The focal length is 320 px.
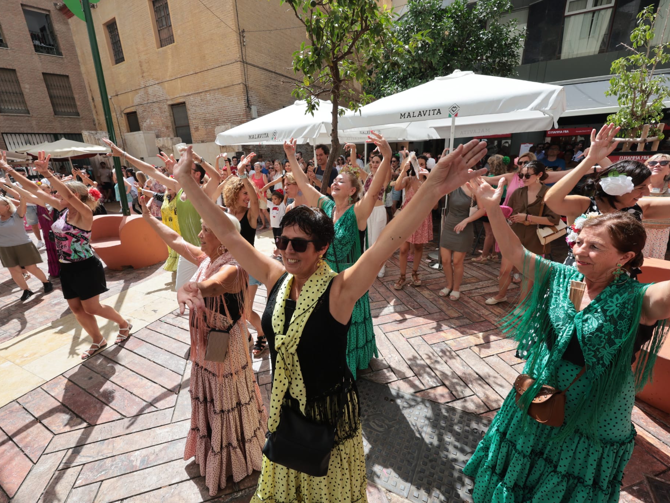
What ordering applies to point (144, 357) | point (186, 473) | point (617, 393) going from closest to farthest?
point (617, 393) → point (186, 473) → point (144, 357)

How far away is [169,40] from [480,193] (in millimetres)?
18942

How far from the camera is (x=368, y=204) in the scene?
290 cm

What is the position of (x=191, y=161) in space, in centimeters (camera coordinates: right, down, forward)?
(-70, -44, 159)

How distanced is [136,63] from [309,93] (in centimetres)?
1841

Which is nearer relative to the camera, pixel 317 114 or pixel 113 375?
pixel 113 375

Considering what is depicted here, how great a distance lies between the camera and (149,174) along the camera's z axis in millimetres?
3925

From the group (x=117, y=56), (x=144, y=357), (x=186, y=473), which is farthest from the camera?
(x=117, y=56)

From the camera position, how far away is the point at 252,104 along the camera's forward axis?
14.2m

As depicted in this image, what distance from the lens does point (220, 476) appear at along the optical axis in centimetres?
221

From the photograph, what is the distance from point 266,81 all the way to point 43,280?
12.9 m

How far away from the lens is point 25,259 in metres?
5.31

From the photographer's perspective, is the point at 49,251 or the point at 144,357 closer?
the point at 144,357

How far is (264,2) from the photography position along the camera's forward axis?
14483 mm

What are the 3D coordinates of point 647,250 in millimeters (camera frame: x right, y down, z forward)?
(3683, -17, 3842)

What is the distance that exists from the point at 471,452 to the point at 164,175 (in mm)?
4293

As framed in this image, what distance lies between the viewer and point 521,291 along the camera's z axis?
1.88 metres

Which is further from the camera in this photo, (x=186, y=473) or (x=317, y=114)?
(x=317, y=114)

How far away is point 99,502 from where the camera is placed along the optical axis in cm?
217

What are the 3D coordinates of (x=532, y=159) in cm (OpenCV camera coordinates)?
(301, -140, 497)

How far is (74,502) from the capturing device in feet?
7.14

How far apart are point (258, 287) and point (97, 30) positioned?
69.1ft

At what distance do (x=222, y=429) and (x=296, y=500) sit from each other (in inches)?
32.1
